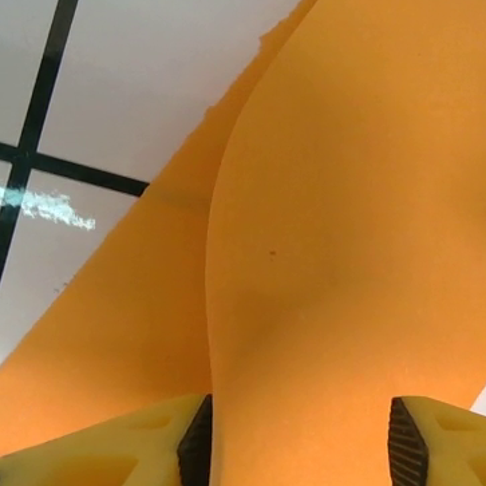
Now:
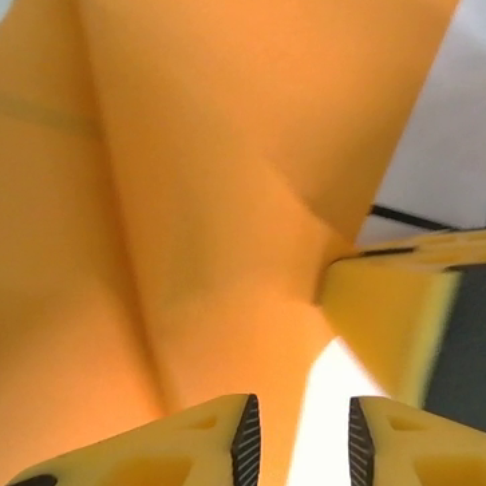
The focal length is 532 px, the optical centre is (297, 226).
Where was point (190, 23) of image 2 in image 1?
[334, 113]
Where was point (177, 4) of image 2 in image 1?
[322, 97]
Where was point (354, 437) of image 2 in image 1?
on the gripper
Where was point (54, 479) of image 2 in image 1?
on the gripper
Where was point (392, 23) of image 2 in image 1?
out of view
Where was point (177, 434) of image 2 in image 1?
on the gripper
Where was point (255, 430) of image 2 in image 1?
on the gripper
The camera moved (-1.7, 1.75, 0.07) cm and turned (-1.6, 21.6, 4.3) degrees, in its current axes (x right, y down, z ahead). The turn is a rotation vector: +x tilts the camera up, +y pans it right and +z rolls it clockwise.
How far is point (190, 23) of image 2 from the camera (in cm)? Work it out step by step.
Same point in image 1: (334, 113)
Lens distortion: small
Corrected for the turn = (334, 113) rotated by (1.6, -21.6, -4.3) degrees = (118, 96)
Disparity in y = 96 - 23 = 73 px
Pixels from centre = 96 - 226 = -130 px
Depth = (focal length × move down - pixels from centre × move ahead) / disparity = (532 × 1.75 - (-130) × 0.07) / 73 = (931 - (-9.1)) / 73 = 940.1 / 73 = 12.9 cm
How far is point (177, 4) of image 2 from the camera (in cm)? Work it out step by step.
Same point in image 1: (322, 97)
Lens distortion: small
Corrected for the turn = (322, 97) rotated by (1.6, -21.6, -4.3) degrees = (103, 79)
Disparity in y = 79 - 4 = 75 px
Pixels from centre = 79 - 226 = -147 px
Depth = (focal length × move down - pixels from centre × move ahead) / disparity = (532 × 1.75 - (-147) × 0.07) / 75 = (931 - (-10.29)) / 75 = 941.29 / 75 = 12.6 cm
